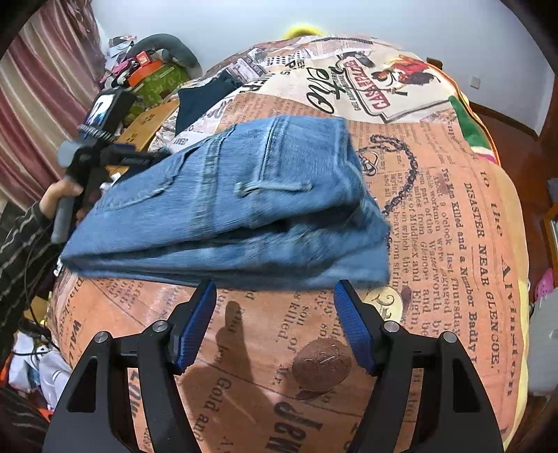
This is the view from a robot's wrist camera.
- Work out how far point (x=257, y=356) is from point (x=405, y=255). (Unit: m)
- 0.138 m.
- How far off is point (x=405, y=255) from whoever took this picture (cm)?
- 15.4 cm.
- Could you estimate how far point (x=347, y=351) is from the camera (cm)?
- 11.7 cm.
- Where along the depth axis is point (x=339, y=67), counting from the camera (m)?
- 0.434 m.
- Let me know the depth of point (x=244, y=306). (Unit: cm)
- 14.0 cm.
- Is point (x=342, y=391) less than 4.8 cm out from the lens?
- No.
